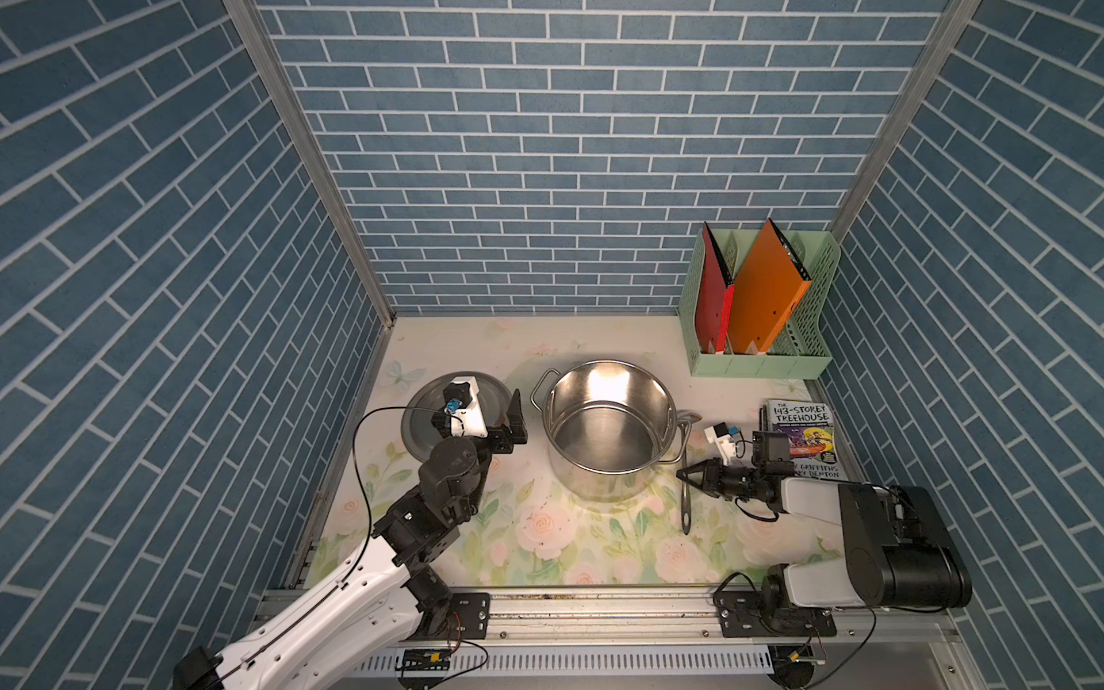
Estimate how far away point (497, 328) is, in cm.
120.9
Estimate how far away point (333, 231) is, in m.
1.002
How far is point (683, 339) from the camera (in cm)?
117.3
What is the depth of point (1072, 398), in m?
0.568
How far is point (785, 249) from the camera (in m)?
0.941
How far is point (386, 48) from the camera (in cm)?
75.9
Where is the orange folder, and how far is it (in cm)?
(761, 288), 103.9 cm
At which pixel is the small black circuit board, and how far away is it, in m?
(436, 660), 0.724 m
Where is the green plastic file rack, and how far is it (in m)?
(800, 348), 1.152 m
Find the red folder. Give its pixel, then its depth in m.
(717, 278), 0.888 m
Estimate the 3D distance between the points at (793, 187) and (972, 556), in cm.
78.2
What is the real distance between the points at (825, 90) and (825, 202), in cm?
26.3
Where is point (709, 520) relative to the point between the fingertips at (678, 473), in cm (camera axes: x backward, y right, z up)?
3.0, 5.6, -8.8
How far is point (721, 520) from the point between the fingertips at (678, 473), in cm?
12.3
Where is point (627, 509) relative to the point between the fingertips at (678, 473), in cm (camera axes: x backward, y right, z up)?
1.9, -10.9, -6.8
